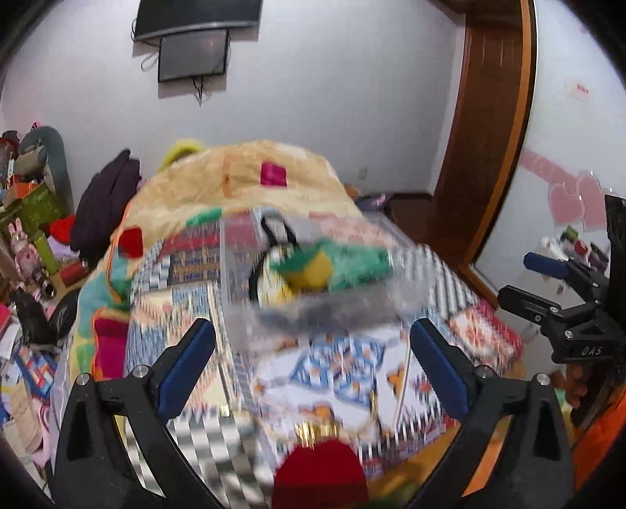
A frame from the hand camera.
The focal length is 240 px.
From where the camera is, is the beige blanket at <254, 183> the more distant one compared to the green plush at <354, 262>? Yes
Assess if the surface at <430, 208> is at a larger distance from the camera than the surface at <491, 202>. Yes
Which one's nearer, the surface at <369, 118> or the surface at <326, 423>? Answer in a sentence. The surface at <326, 423> is in front.
Estimate how far from the lens the surface at <417, 199> is. Give it in cm. Tell me briefly. Roughly 221.1 cm.
So how far is the green plush at <354, 262> from the surface at <417, 199> in cm? Tell me briefly. Around 226.7 cm, point to point.
Looking at this photo, would you say the surface at <405, 309> is nearer to the camera than the surface at <175, 359>? No
